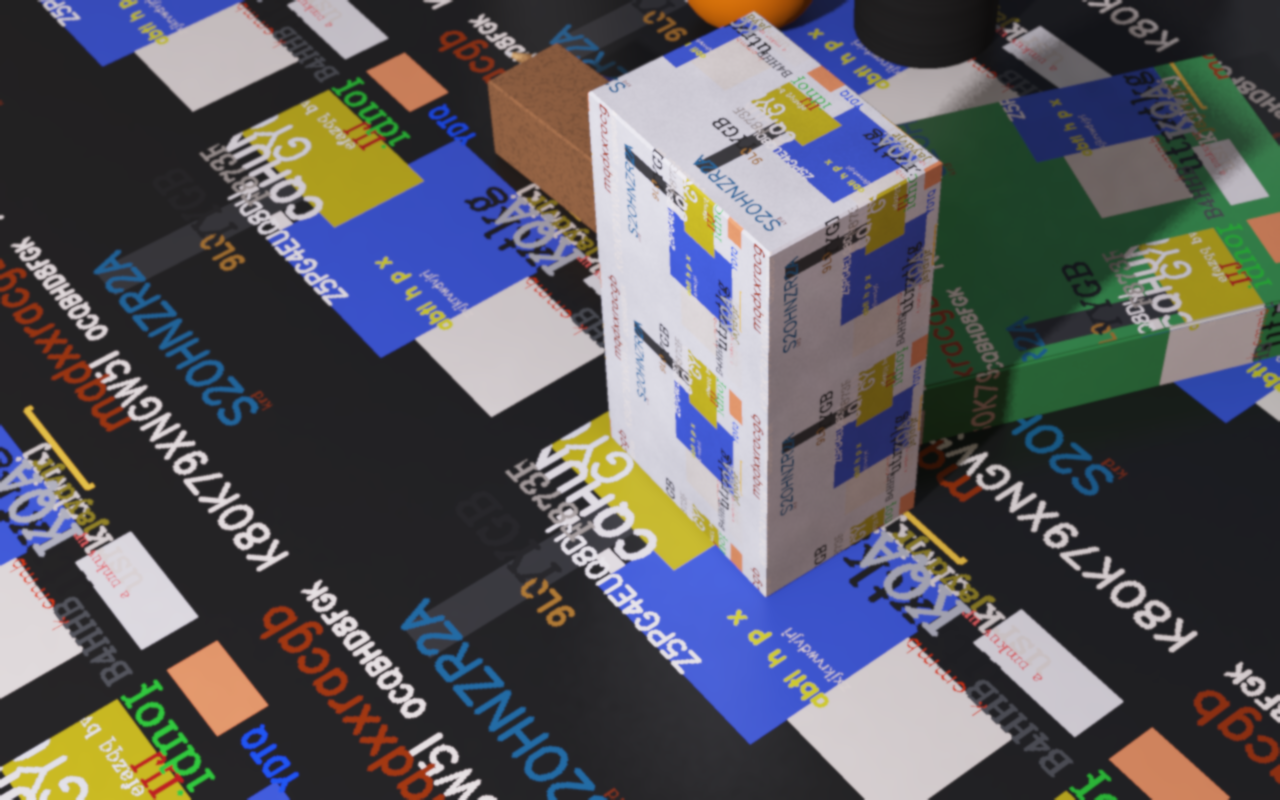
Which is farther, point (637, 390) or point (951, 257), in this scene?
point (951, 257)

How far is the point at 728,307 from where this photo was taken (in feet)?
2.24

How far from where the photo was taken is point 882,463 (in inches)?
29.77

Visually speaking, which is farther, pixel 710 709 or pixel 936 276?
pixel 936 276

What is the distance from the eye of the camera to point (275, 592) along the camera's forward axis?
30.45 inches

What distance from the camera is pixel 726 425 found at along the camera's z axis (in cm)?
72.5

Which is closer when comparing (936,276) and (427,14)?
(936,276)

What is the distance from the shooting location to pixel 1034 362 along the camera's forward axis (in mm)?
793

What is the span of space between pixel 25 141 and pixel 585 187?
23.9 centimetres

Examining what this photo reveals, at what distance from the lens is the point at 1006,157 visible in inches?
33.95

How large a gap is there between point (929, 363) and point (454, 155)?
231 mm

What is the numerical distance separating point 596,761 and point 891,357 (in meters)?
0.16

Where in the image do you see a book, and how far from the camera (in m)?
[1098, 244], 0.829 m

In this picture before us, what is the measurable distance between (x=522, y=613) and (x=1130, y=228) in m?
0.27

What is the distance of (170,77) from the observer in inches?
37.69

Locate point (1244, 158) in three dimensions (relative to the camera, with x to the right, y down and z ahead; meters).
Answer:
(0.227, -0.091, 0.857)

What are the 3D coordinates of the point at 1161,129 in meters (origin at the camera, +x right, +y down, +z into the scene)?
(0.198, -0.103, 0.870)

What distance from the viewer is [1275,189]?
845 mm
